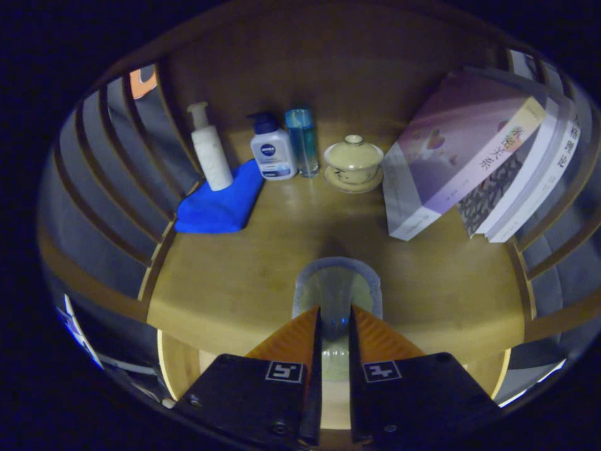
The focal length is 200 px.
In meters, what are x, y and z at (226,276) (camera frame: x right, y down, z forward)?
(-0.096, 0.071, 0.234)

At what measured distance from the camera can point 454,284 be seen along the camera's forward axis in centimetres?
16.5

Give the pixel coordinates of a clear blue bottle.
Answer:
(302, 141)

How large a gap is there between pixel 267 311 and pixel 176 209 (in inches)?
9.92

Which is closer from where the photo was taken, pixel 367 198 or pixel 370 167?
pixel 370 167

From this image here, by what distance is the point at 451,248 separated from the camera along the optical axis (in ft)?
0.637

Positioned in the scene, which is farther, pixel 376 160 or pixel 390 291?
pixel 376 160

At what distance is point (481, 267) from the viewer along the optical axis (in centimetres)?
16.5

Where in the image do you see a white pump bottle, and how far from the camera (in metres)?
(210, 150), 0.278 metres

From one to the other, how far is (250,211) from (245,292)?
0.137 metres

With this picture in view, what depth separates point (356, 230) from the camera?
9.49 inches

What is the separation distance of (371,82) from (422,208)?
0.205 metres

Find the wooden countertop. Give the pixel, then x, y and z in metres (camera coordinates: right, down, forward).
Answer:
[233,282], at (-0.085, 0.077, 0.228)

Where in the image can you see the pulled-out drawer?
(173,366)

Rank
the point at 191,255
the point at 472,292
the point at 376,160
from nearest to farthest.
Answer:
the point at 472,292 < the point at 376,160 < the point at 191,255

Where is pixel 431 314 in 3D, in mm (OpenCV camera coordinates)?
(128, 106, 154)

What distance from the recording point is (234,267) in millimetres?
241

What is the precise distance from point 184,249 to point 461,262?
384 mm

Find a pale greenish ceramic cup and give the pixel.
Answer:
(335, 289)

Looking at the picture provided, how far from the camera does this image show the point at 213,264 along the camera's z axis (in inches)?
9.79

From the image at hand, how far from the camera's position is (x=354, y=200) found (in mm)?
275

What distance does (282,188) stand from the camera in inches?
12.62

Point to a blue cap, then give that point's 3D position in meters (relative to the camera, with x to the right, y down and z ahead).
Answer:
(265, 123), at (-0.055, -0.159, 0.240)
